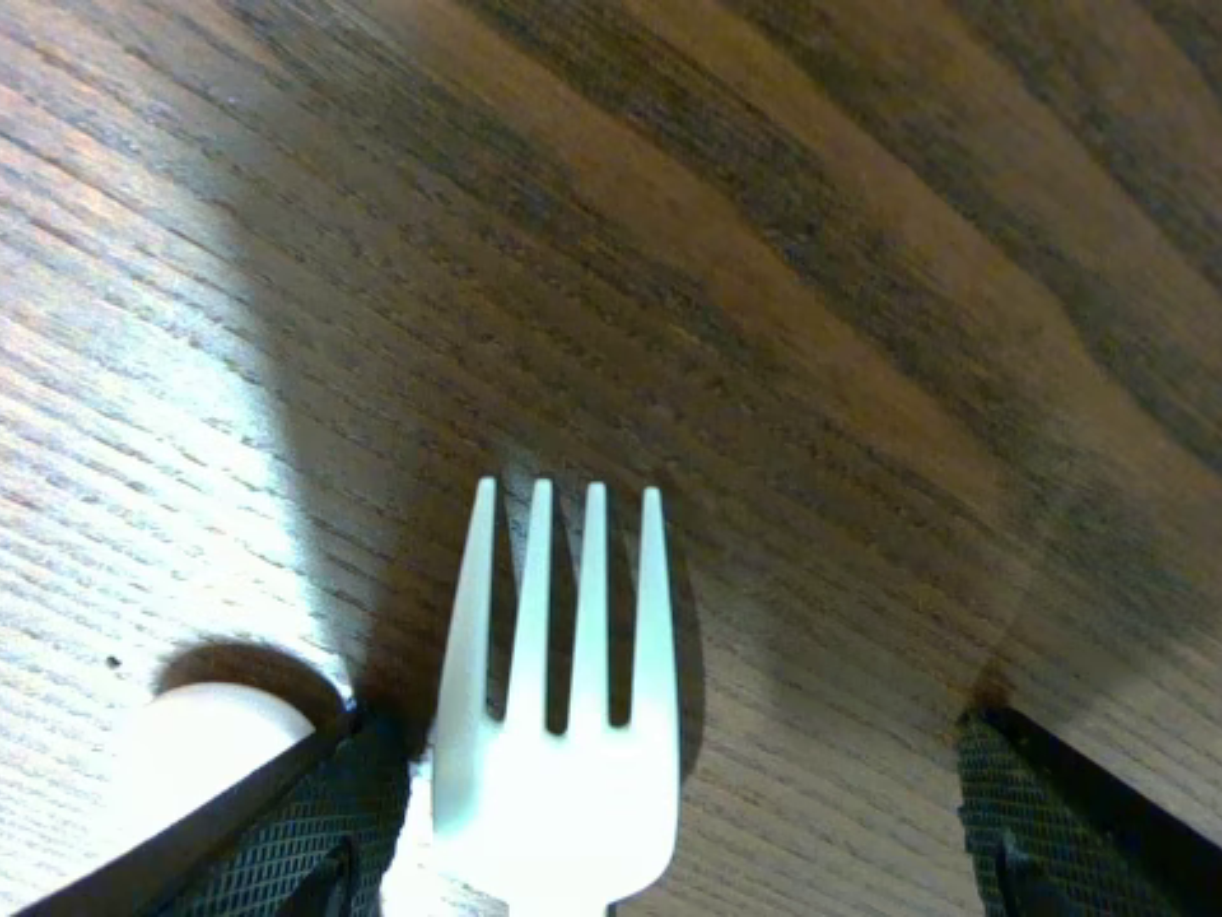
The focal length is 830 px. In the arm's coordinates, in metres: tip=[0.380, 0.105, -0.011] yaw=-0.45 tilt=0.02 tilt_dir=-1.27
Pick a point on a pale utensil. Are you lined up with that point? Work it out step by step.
Pale utensil: at (556, 803)
Spot straight below the gripper: (660, 751)
Offset right in the picture ≈ -0.011 m
Offset up in the picture ≈ 0.001 m
Picture right, in the arm's axes = (cos(yaw), sin(yaw)) = (cos(-0.45), sin(-0.45)) = (0.900, -0.435)
Picture up, in the arm's axes = (-sin(yaw), cos(yaw)) = (0.435, 0.900)
Move = offset right × picture right + offset up × picture up = -0.011 × (0.900, -0.435) + 0.001 × (0.435, 0.900) = (-0.009, 0.006) m
Goal = tip + move = (0.380, 0.105) + (-0.009, 0.006) = (0.371, 0.111) m
Distance to move = √((-0.009)² + 0.006²) = 0.011 m
Lined up (within 0.02 m)? 0.011 < 0.02, so yes
